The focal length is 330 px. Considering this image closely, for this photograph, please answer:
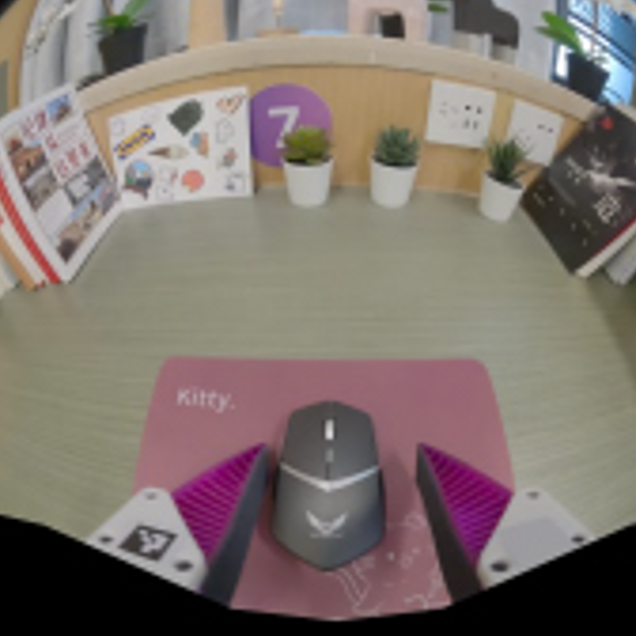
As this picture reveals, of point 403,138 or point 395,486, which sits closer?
point 395,486

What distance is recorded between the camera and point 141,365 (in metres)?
0.253

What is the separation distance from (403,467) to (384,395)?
0.055 meters

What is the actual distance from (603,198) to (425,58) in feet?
0.927

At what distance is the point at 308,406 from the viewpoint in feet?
0.673

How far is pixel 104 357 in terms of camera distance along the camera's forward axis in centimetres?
25.7

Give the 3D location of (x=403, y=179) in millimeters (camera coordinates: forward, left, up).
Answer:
(365, -100, 166)

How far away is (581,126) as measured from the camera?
30.0cm

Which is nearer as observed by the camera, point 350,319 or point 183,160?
point 350,319

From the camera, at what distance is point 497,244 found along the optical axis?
1.156 feet

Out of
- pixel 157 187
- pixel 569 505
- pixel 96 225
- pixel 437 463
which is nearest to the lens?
pixel 437 463

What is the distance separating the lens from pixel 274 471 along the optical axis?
0.198m

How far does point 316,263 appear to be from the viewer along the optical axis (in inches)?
12.91

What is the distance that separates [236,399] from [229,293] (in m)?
0.112

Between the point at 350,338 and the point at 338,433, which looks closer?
the point at 338,433

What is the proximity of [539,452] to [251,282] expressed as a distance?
292 millimetres

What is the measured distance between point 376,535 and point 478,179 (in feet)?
1.498

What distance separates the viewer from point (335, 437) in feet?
0.602

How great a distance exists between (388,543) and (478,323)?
20.1 cm

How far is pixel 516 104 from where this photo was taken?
308 mm

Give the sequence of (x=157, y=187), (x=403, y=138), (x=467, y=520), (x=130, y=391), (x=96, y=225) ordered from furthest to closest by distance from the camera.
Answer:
(x=157, y=187) → (x=96, y=225) → (x=403, y=138) → (x=130, y=391) → (x=467, y=520)

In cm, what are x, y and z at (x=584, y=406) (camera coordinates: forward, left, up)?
(21.0, -23.2, -7.8)

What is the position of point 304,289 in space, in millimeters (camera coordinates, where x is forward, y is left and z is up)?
(304, 12, 26)
